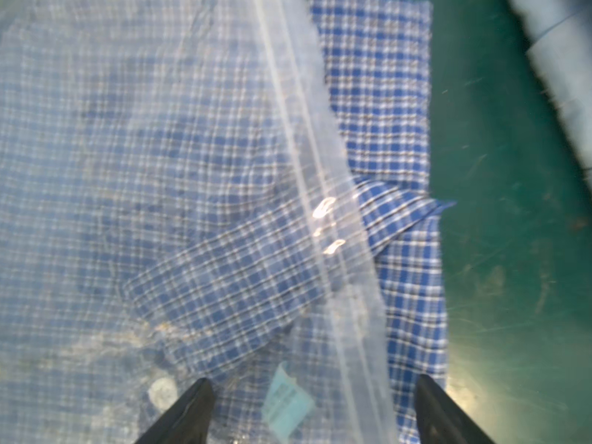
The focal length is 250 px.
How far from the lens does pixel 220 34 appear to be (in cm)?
10.7

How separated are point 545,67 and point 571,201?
59 millimetres

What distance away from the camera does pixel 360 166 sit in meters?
0.104

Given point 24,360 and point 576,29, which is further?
point 24,360

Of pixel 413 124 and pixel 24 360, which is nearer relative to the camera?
pixel 413 124

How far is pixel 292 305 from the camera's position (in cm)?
10.6

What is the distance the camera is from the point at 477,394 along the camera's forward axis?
10.9 cm

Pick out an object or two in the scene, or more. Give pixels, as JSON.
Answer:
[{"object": "zip", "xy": [306, 153]}]

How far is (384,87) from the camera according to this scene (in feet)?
0.340

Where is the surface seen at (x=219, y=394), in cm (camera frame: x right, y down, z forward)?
(-3.3, 7.0, 11.0)

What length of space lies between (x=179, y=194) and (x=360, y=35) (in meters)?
0.099

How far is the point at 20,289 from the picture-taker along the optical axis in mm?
121

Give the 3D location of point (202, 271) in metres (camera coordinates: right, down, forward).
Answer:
(-0.039, 0.020, 0.109)

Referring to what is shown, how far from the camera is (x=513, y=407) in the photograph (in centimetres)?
10.7

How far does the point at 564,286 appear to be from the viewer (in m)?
0.106

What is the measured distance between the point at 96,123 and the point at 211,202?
0.062 meters

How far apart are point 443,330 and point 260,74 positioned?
12.2cm
